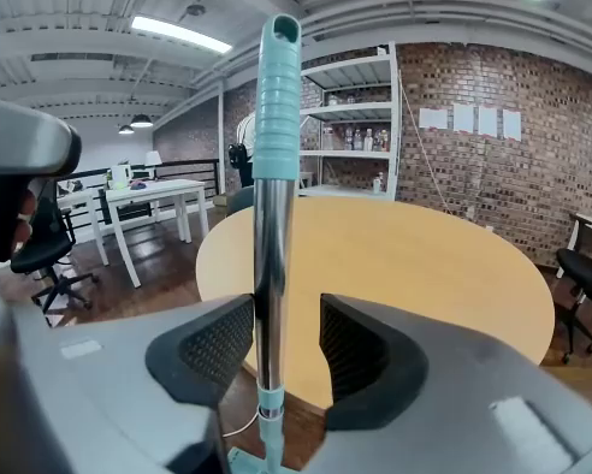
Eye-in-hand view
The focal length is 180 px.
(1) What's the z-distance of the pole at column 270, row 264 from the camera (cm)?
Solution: Roughly 11.2cm from the viewpoint.
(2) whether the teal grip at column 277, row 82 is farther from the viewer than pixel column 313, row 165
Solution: no
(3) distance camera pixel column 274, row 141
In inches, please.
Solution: That's 3.5in.
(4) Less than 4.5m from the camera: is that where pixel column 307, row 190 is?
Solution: yes
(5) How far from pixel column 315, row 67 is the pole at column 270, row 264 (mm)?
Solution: 2017mm or so.
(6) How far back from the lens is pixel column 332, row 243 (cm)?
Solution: About 47.5cm from the camera.
